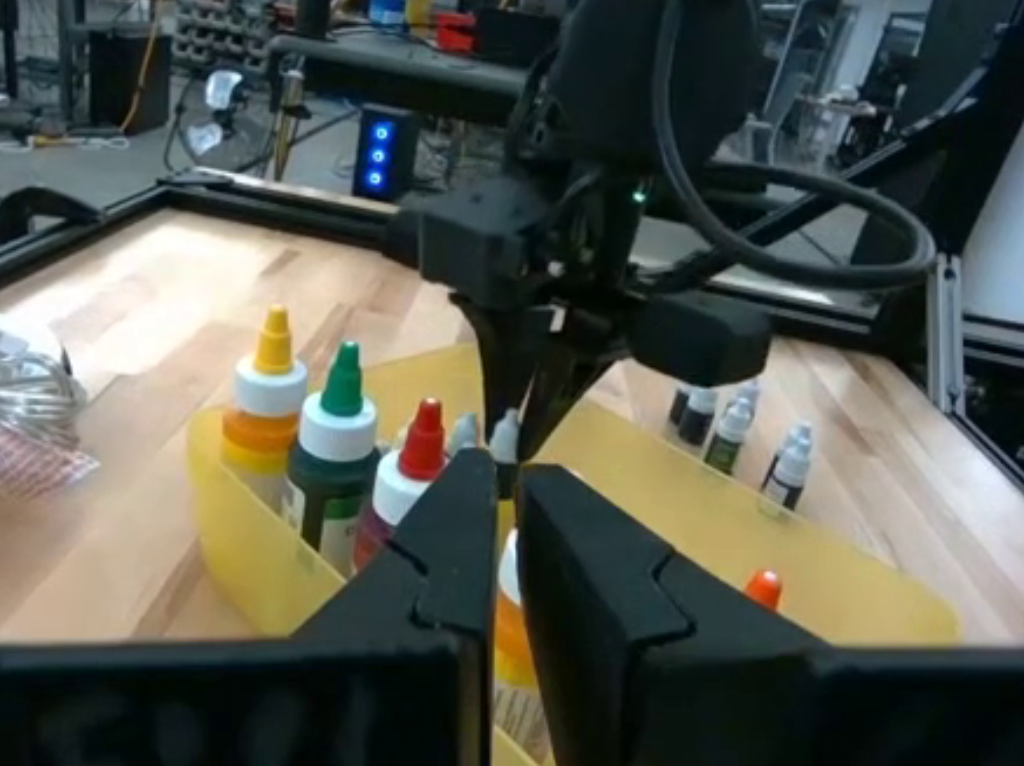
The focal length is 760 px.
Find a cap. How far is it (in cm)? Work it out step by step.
Pixel: (420, 443)
Edge pixels: (421, 404), (421, 479)
Size in the image = 479 - 404 = 75 px
True size ~ 2.5 cm
Distance = focal length * true size / size in the image = 760 * 2.5 / 75 = 25.3 cm
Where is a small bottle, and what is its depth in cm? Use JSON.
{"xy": [519, 699], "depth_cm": 24.9}
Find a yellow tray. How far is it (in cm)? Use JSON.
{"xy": [851, 600], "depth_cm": 31.3}
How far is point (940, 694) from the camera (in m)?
0.036
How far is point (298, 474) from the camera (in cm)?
28.9
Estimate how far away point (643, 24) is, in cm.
23.6
